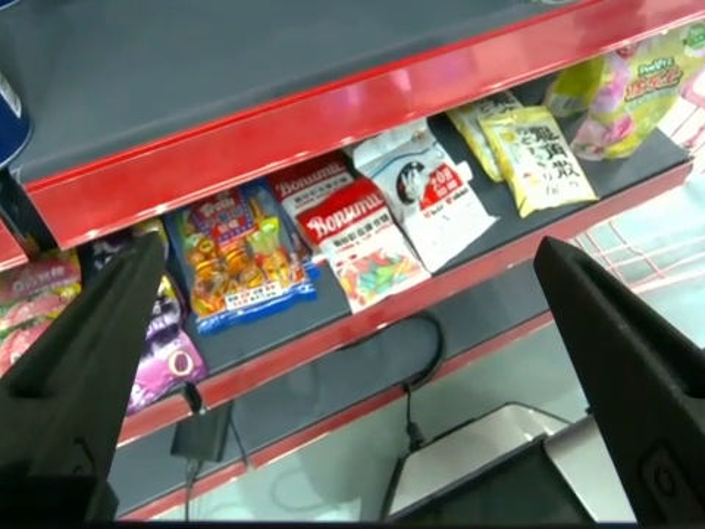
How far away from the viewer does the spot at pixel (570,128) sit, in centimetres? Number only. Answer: 83.5
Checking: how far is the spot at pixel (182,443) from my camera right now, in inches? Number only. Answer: 35.2
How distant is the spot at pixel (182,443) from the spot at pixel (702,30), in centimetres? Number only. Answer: 107.0
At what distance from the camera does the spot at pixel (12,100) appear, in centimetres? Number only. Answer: 23.8
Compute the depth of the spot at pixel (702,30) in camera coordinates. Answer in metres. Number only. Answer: 0.718
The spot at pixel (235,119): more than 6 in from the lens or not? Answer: yes
